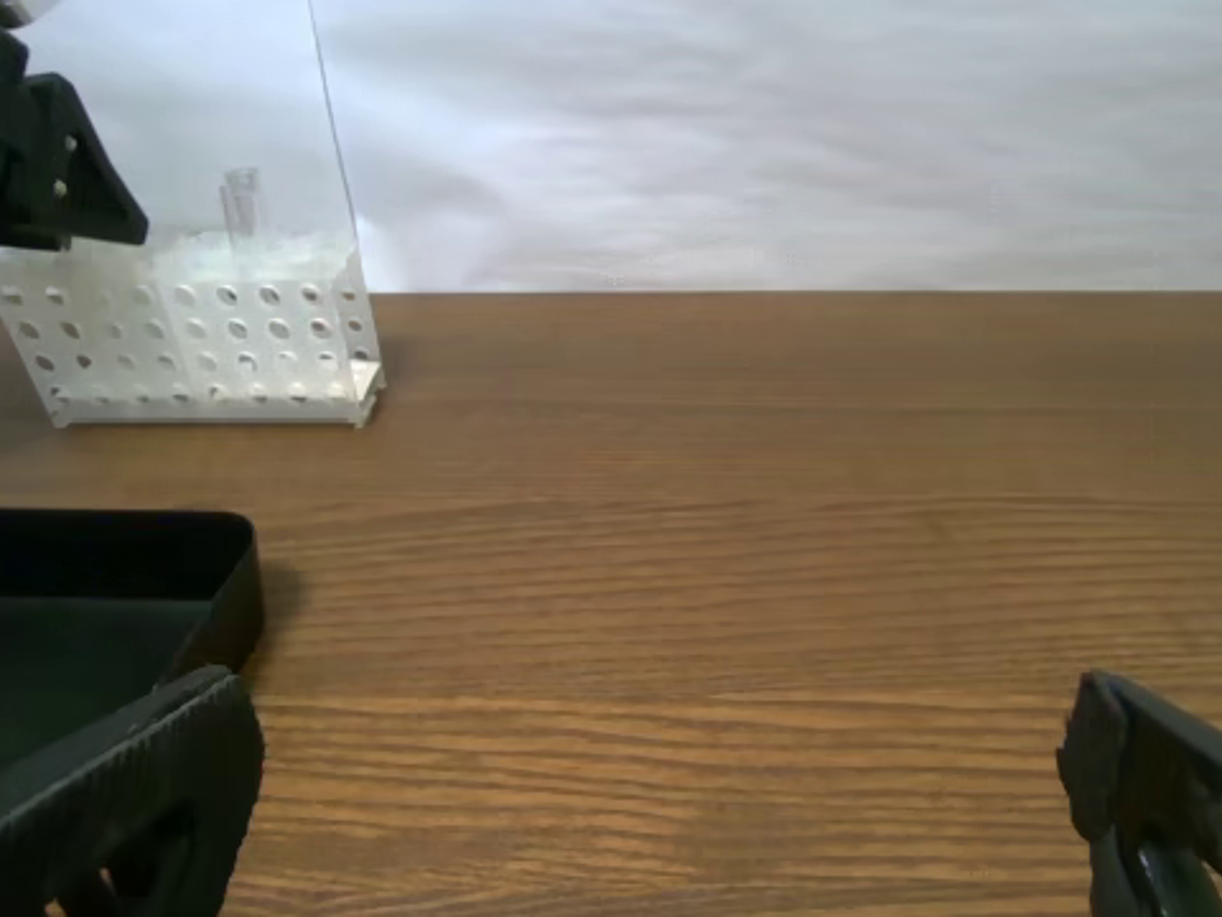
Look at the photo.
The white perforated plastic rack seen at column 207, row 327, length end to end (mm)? About 189 mm, I think.
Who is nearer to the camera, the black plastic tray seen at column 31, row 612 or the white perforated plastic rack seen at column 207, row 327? The black plastic tray, by the look of it.
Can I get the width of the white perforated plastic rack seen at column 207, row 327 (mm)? Approximately 99 mm.
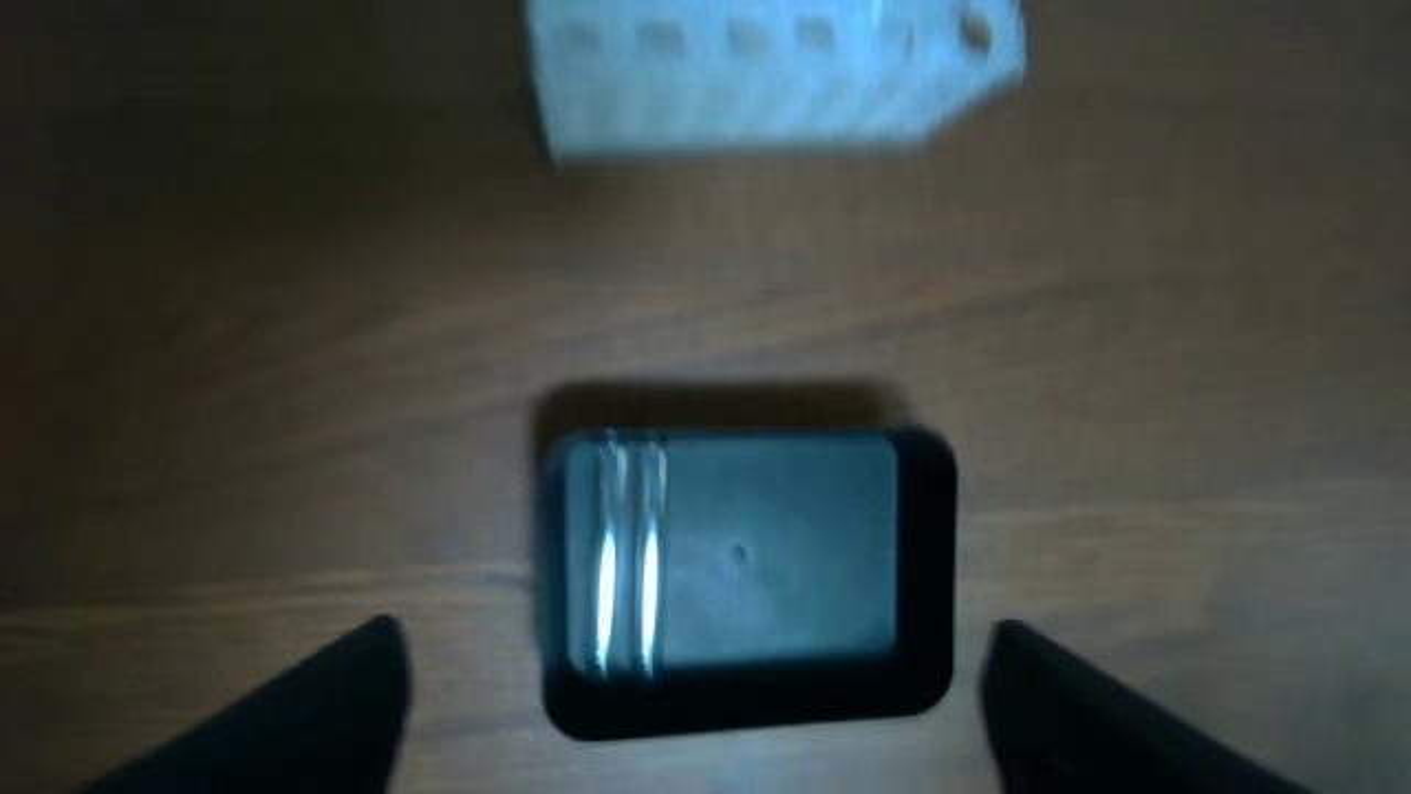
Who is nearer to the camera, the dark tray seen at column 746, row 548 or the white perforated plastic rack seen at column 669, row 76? The white perforated plastic rack, by the look of it.
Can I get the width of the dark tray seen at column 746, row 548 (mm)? Approximately 194 mm.
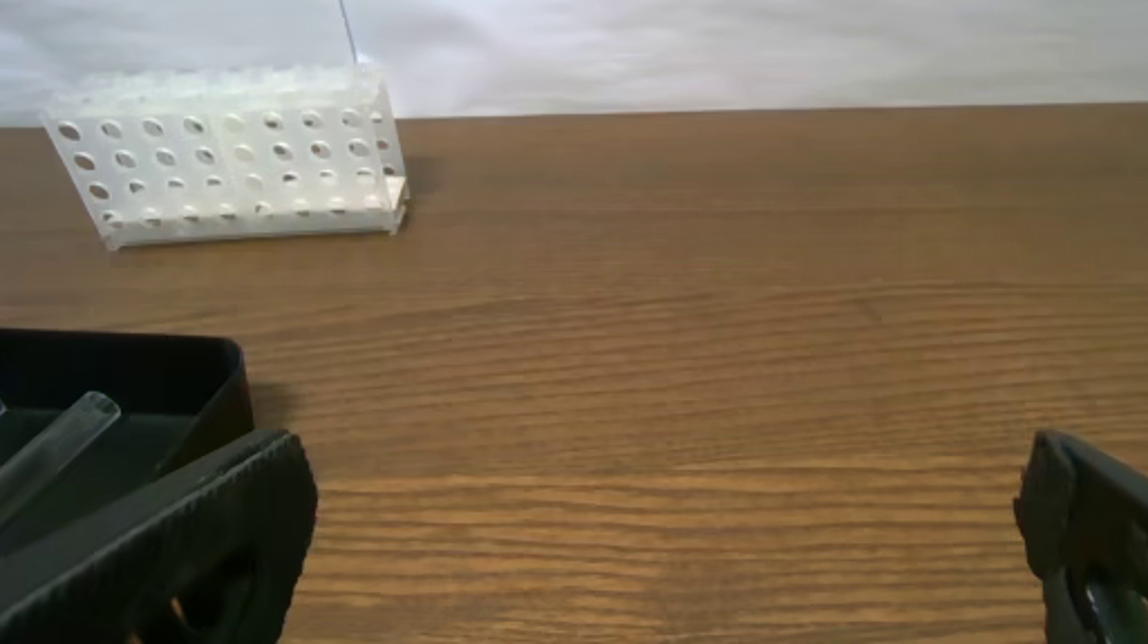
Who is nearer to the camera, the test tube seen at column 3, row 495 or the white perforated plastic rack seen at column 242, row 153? The test tube, by the look of it.
